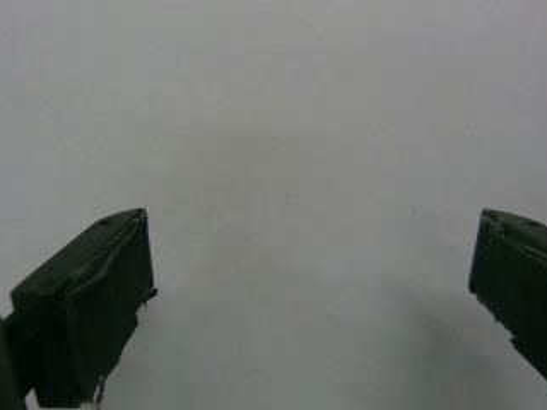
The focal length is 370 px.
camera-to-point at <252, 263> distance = 12.2 cm
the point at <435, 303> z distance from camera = 11.6 cm
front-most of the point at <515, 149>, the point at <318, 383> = The point at <318, 383>
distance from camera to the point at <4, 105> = 15.6 cm
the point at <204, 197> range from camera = 13.4 cm
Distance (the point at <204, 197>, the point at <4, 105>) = 9.9 cm
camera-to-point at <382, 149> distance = 14.5 cm
